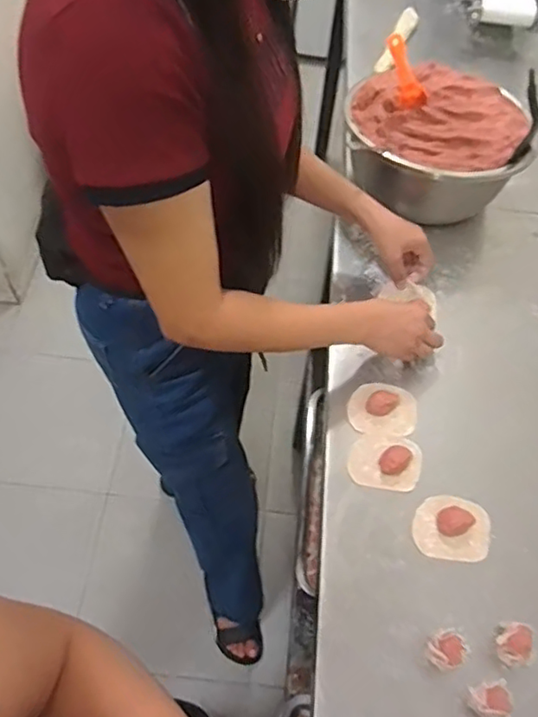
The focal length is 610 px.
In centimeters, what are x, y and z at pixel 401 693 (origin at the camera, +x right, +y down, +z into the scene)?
(13.2, 33.5, 59.2)

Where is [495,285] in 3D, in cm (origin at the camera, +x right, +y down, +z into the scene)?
(34.7, -10.8, 94.6)

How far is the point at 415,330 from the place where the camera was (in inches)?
29.96

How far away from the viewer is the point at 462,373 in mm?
841

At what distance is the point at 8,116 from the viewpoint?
5.094 feet

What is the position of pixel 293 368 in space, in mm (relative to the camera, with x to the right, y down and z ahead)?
(70, 36, 1726)

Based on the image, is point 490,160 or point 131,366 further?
point 490,160

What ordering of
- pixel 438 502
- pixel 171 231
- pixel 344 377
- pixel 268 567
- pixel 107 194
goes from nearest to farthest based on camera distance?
pixel 107 194
pixel 171 231
pixel 438 502
pixel 344 377
pixel 268 567

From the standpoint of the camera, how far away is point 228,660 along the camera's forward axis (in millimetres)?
1343

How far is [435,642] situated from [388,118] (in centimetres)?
73.1

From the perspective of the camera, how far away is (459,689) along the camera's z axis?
60.2 cm

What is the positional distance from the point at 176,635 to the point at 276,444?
566mm

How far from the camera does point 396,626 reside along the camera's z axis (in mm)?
632

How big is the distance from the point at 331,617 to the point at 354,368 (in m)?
0.33

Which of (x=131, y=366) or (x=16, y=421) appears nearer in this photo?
(x=131, y=366)

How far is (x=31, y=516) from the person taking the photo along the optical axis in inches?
60.55

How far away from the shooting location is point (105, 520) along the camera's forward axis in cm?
157.5

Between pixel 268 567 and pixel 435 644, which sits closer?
pixel 435 644

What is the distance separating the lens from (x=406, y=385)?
0.83 m

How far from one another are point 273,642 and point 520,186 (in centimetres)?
109.0

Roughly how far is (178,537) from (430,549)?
95.3cm

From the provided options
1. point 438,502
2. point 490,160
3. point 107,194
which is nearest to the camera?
point 107,194

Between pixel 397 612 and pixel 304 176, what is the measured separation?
0.56 meters
